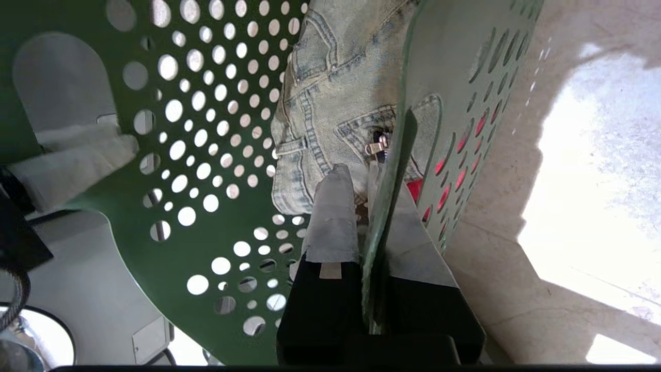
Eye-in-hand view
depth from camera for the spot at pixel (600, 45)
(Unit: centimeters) 39.1 centimeters
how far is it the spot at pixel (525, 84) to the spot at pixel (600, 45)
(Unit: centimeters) 8.4 centimeters
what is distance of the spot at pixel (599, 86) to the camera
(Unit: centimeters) 40.2 centimeters
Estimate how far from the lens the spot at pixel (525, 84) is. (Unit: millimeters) 439 millimeters
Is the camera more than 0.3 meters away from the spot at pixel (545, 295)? Yep
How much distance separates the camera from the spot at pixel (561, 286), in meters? 0.493 meters
